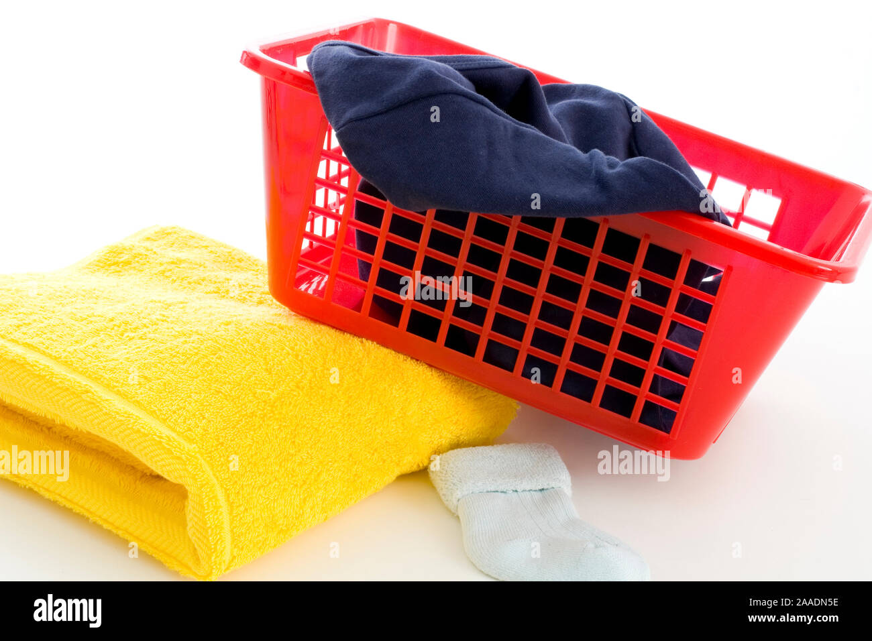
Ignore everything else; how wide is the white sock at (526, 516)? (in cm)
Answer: Approx. 6.3 cm
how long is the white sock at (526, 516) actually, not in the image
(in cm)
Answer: Approx. 11.4 cm
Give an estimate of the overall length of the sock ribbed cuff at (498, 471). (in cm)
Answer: Approx. 6.7 cm
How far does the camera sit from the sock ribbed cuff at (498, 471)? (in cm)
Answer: Approx. 77.2 cm
